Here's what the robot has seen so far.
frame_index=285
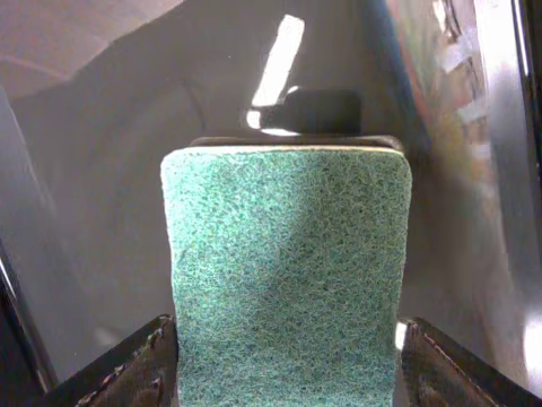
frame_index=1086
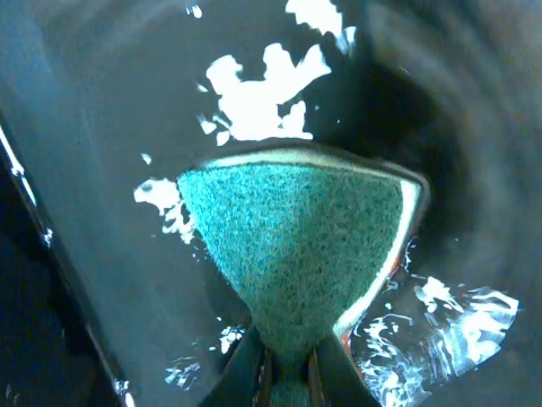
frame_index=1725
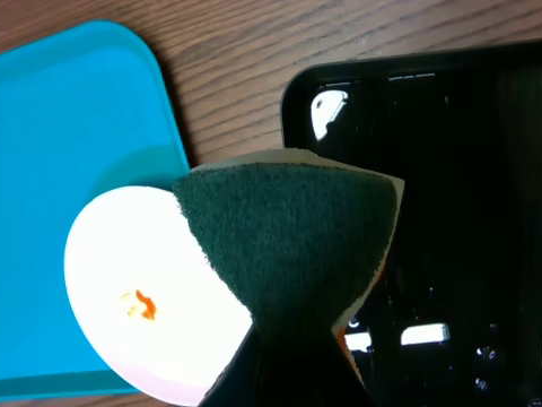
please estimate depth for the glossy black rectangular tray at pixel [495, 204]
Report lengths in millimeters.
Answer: Approximately 238 millimeters
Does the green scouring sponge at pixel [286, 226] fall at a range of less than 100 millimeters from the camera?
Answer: Yes
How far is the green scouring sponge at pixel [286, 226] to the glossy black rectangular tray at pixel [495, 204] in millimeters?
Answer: Approximately 223 millimeters
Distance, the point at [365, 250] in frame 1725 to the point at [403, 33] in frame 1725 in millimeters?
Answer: Approximately 209 millimeters
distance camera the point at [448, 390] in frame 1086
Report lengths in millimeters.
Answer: Approximately 106 millimeters
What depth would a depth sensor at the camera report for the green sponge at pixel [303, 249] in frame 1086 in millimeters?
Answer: Approximately 71 millimeters
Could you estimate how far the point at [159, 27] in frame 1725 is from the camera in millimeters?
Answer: Approximately 271 millimeters
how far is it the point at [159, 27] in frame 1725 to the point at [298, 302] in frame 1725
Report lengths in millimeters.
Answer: Approximately 264 millimeters
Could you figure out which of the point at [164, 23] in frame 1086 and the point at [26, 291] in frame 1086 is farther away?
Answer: The point at [26, 291] in frame 1086
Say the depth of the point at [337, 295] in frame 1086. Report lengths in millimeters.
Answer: Approximately 72 millimeters
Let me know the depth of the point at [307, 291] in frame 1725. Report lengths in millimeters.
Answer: Approximately 71 millimeters
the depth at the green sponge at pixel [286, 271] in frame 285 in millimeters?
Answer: Approximately 83 millimeters
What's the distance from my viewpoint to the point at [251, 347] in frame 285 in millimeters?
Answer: Approximately 88 millimeters
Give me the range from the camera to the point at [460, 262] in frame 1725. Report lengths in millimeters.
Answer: Approximately 252 millimeters
